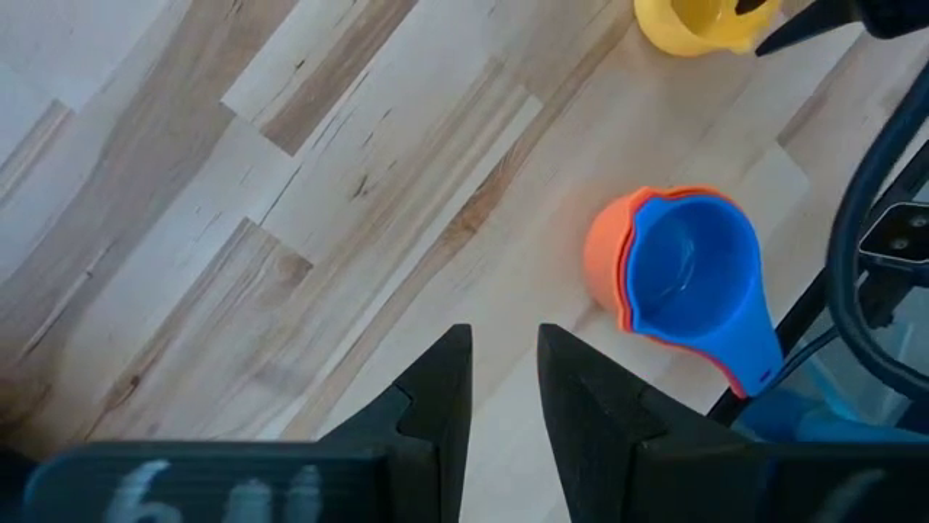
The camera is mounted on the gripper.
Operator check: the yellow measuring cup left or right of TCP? Going by the photo, right.
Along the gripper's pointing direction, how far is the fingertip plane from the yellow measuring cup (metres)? Approximately 0.180 m.
